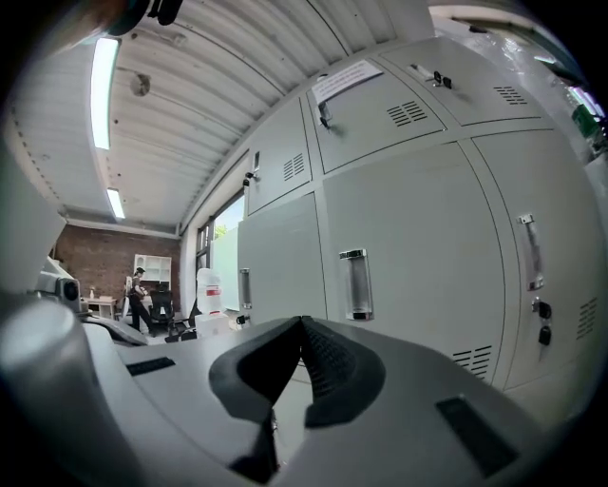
From the camera's point of view, is pixel (x=355, y=349) or the upright handle located at (x=354, y=283) farther away? Answer in a sentence.

Between the upright handle located at (x=354, y=283) and pixel (x=355, y=349), the one lying at greater depth is the upright handle located at (x=354, y=283).

In this picture, how far from the camera is pixel (x=207, y=201)? Answer in a sentence.

Measured from the camera, pixel (x=207, y=201) is 223.7 cm away.

Depth estimate for pixel (x=332, y=148), please. Answer in a sentence.

The distance between the lens and pixel (x=332, y=148) is 28.2 cm.

What's the z-distance of pixel (x=408, y=285) from the camera? Answer in a sentence.

The distance from the camera to pixel (x=408, y=285) is 17.3 cm.

What's nearer the camera in this picture, pixel (x=220, y=309) or pixel (x=246, y=318)? Answer in a sentence.

Of pixel (x=220, y=309) and pixel (x=246, y=318), the camera is closer to pixel (x=246, y=318).

Tell me the distance between the camera and pixel (x=212, y=310). Answer in a sentence.

From the viewpoint of this photo, pixel (x=212, y=310) is 120.9 cm away.

What's the straight distance from the upright handle located at (x=354, y=283) over to pixel (x=246, y=318)? Answer in a sentence.

The distance separating the upright handle located at (x=354, y=283) and pixel (x=246, y=318) is roughly 29.0 cm.

